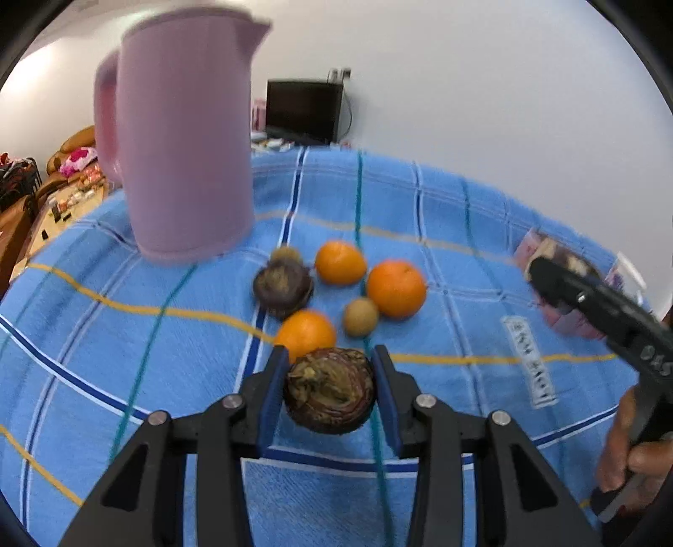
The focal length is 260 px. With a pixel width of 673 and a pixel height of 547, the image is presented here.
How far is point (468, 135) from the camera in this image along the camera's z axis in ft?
3.419

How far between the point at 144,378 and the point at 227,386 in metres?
0.059

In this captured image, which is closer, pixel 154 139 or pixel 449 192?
pixel 154 139

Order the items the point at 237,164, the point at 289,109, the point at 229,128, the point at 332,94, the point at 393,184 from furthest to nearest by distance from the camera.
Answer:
the point at 289,109, the point at 332,94, the point at 393,184, the point at 237,164, the point at 229,128

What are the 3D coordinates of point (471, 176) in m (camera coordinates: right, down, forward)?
(0.769, -0.608, 1.149)

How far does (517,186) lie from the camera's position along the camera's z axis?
98.5 centimetres

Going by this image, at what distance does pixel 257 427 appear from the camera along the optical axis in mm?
69

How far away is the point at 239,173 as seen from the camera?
0.677 ft

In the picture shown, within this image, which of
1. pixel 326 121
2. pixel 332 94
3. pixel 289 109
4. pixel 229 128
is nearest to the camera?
pixel 229 128

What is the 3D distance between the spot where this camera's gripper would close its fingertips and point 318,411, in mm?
41

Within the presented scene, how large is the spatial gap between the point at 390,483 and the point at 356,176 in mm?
313

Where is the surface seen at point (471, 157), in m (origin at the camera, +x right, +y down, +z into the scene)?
(0.759, -0.701, 1.096)

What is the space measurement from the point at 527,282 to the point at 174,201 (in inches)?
16.12

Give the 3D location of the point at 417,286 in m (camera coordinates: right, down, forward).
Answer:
(0.066, -0.001, 0.184)

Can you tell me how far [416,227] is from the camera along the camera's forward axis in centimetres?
29.8

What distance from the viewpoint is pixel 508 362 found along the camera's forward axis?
0.564ft

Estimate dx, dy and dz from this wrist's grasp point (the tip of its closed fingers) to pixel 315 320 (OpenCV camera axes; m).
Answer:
(-0.008, -0.016, 0.021)

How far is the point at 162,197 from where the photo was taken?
169mm

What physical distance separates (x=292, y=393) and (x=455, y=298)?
18.5 centimetres

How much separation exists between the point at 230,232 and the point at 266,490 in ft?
0.691

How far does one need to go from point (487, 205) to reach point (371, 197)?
184 millimetres

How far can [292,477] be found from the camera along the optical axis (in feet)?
0.336

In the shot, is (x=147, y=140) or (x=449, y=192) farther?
(x=449, y=192)

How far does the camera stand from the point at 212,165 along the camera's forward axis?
0.579ft

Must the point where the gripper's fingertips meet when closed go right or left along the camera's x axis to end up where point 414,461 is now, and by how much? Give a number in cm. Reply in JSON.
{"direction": "right", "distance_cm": 4.7}

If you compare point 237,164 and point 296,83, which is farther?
point 296,83

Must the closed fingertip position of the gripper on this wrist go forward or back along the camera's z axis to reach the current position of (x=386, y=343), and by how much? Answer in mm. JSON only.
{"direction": "forward", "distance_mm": 47}
